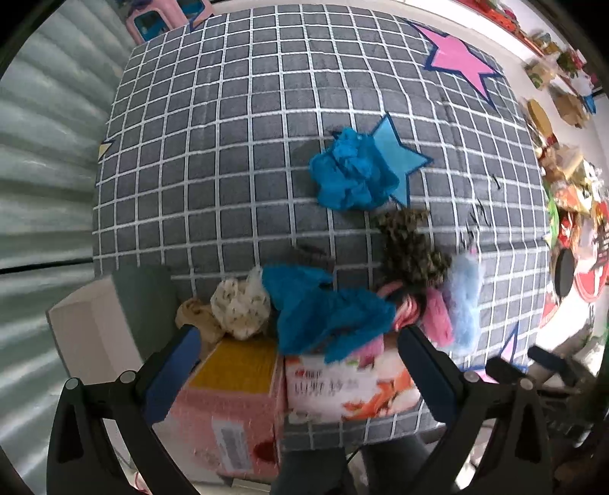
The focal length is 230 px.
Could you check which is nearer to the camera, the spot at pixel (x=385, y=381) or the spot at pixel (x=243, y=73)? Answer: spot at pixel (x=385, y=381)
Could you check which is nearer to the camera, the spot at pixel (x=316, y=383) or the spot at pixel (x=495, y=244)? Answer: spot at pixel (x=316, y=383)
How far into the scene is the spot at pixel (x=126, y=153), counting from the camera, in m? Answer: 0.239
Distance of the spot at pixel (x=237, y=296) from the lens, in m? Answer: 0.216
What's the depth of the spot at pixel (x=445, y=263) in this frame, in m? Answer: 0.214
